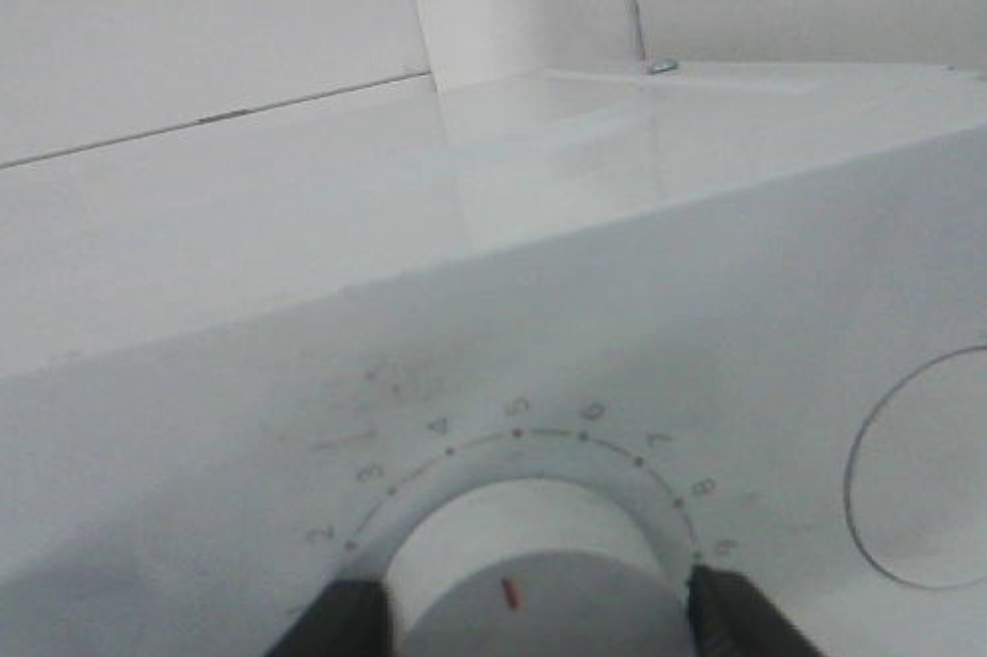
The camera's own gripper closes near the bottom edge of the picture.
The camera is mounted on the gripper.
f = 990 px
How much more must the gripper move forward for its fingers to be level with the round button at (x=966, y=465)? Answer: 2 centimeters.
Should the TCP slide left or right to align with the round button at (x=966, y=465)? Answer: Right.
